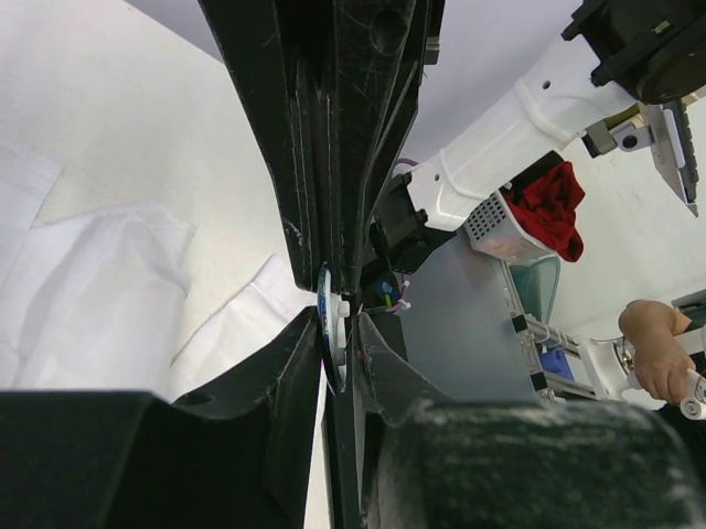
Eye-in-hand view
1. Which is farther out, point <592, 328> or the brooch at <330, 344>? Use a full sentence.
In terms of distance to the camera, between point <592, 328> and the brooch at <330, 344> the larger belongs to point <592, 328>.
2. Estimate the distance between the camera and point <544, 217>. Roughly is fine. Use a full sentence.
The camera is separated from point <544, 217> by 85 cm.
3. I want to know how far point <344, 459> is from the camera. Roughly is fine. Use a full sentence.
Point <344, 459> has a depth from the camera of 41 cm.
4. Distance of point <449, 190> from camera < 20 cm? Yes or no?
no
5. Please tell me the depth of point <501, 203> as seen from the camera. Roughly is fine. Use a full sentence.
Point <501, 203> has a depth from the camera of 80 cm.
